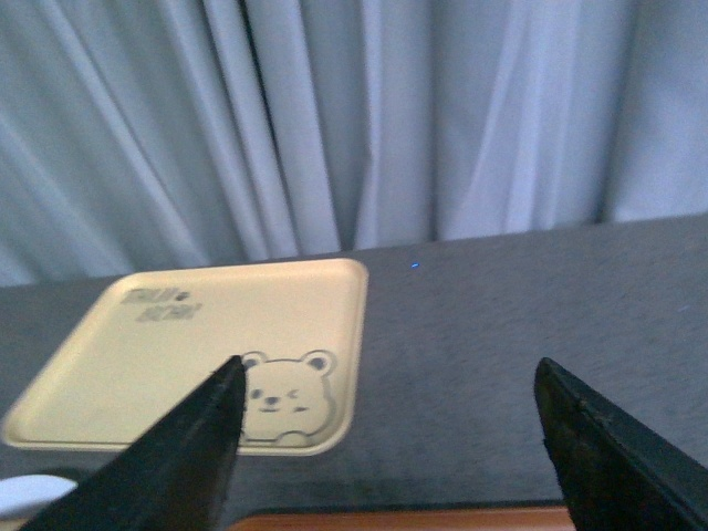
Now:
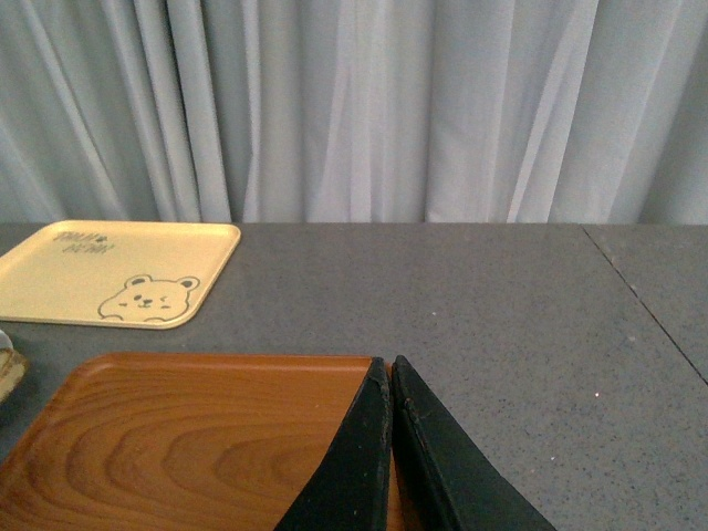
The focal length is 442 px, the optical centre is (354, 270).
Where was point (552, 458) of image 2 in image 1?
out of view
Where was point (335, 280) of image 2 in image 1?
[530, 336]
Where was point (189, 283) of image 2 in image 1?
[321, 362]
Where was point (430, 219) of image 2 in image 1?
[620, 217]
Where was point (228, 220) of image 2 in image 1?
[338, 249]
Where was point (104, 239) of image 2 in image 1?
[186, 296]
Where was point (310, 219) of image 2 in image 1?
[447, 236]
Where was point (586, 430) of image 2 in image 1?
out of view
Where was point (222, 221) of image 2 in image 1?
[333, 253]
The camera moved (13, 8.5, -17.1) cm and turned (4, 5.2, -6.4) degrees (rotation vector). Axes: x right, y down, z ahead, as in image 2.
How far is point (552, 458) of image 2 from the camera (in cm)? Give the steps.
Match in image 1: out of view, so can't triangulate
Depth: about 34.5 cm
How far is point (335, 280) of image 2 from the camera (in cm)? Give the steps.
Match in image 1: (530, 336)
Lens distortion: small
With the camera's turn undone = (530, 336) rotated by (-4, -5.2, 6.4) degrees = (477, 382)
Disparity in x = 477 - 335 = 142 px
Pixels from centre = 477 - 354 = 123 px
Depth = (focal length * move right - pixels from centre * move ahead) / disparity = (442 * 13 - 123 * (-17.1)) / 142 = (5746 - (-2103.3)) / 142 = 7849.3 / 142 = 55.3 cm
